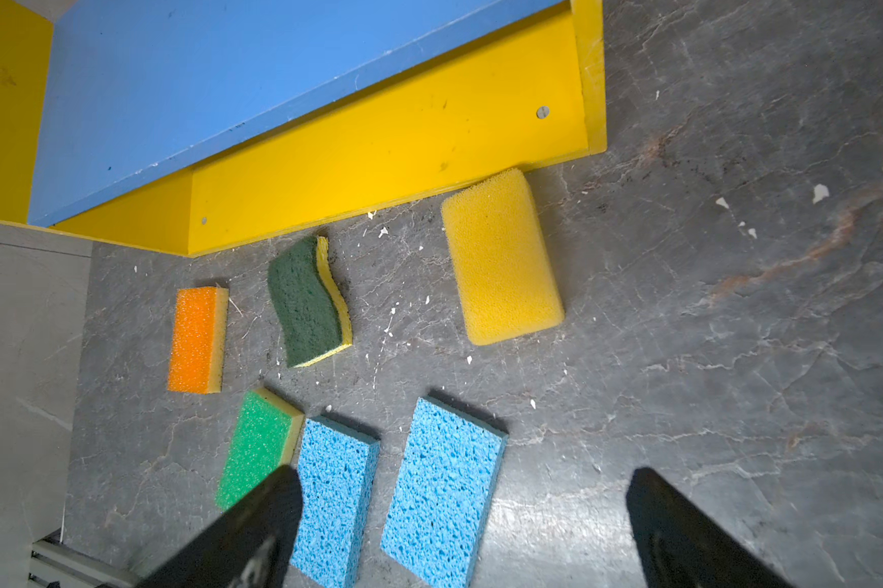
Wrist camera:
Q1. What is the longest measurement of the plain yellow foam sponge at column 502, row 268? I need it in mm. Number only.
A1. 112

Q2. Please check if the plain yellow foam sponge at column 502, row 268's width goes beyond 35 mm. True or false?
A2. true

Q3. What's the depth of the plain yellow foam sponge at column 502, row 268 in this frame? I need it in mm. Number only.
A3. 249

